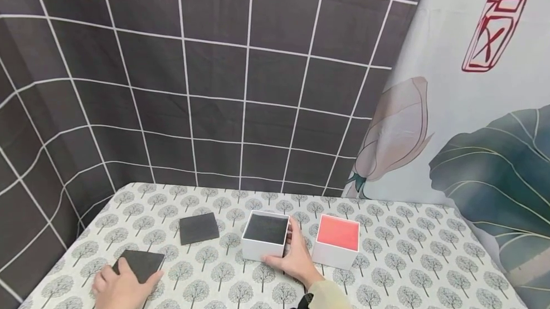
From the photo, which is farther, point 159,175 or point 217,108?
point 159,175

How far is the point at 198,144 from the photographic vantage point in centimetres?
68.8

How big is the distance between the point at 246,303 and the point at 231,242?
6.23 inches

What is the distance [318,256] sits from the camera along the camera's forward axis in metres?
0.576

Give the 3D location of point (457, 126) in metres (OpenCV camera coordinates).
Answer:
(0.454, -0.077, 0.639)

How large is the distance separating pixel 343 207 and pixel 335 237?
8.03 inches

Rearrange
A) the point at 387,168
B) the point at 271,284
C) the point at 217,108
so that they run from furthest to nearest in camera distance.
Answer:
the point at 387,168 → the point at 217,108 → the point at 271,284

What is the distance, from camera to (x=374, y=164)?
697mm

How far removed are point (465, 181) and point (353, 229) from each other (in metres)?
0.417

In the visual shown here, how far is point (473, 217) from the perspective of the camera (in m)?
0.715

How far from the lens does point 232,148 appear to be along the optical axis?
696 mm

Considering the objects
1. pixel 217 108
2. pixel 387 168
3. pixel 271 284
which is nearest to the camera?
pixel 271 284

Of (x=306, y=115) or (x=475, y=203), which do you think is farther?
(x=475, y=203)

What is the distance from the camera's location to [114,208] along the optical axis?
675mm

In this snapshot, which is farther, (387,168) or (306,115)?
(387,168)

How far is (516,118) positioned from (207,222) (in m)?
0.801

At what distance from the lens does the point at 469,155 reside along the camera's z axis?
0.688m

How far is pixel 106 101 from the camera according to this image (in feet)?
2.009

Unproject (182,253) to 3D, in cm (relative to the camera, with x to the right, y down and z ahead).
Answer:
(-20.7, 24.8, 58.5)

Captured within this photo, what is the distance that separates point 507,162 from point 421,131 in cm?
23.9

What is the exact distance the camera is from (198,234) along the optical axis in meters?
0.628

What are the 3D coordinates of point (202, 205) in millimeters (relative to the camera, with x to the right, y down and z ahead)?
(-196, 154, 714)

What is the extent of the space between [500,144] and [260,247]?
2.139 ft
